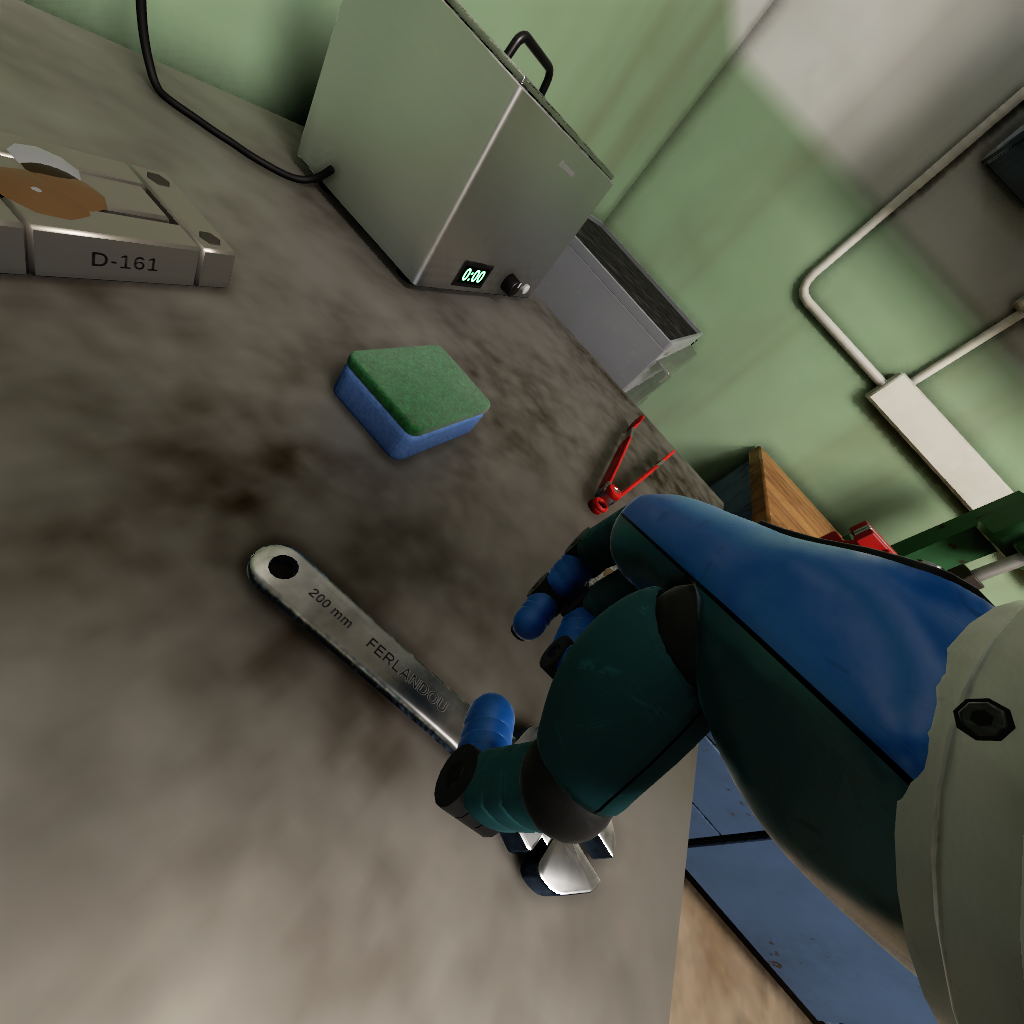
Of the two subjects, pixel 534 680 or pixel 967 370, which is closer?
pixel 534 680

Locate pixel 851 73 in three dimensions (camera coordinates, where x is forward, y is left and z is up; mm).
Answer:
(981, -792, 1023)

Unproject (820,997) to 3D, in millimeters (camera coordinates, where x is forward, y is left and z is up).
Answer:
(1150, -844, -1328)

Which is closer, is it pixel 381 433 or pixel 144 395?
pixel 144 395

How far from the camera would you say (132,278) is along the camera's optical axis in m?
0.220

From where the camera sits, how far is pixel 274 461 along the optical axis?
0.215 m

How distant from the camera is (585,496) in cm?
40.4

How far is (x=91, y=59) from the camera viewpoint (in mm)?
309

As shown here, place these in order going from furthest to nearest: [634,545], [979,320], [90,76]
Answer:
1. [979,320]
2. [90,76]
3. [634,545]

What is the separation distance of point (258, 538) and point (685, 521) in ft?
0.584

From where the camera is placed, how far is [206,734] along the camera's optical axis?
0.460ft

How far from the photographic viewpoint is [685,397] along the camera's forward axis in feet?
4.570

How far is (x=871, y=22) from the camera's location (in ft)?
3.089

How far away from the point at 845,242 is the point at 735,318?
28.1 cm

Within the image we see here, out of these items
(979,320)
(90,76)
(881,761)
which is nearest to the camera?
(881,761)

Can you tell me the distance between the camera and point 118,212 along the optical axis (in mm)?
212

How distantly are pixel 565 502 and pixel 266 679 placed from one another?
266 mm

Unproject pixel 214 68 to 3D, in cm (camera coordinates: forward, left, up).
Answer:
(40.6, 28.7, 42.8)

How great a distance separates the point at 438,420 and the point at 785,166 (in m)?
1.392

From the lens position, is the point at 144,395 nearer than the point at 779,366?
Yes

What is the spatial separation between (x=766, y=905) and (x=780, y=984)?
48.7 cm

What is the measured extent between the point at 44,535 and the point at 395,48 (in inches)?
16.82

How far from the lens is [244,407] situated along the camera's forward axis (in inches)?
8.73
